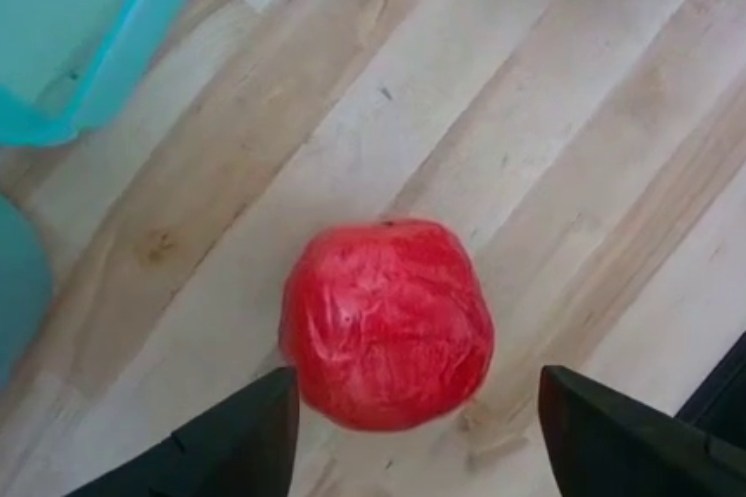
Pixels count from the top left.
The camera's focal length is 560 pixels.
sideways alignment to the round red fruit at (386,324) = Left: 6 mm.
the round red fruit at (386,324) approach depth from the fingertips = 64 mm.
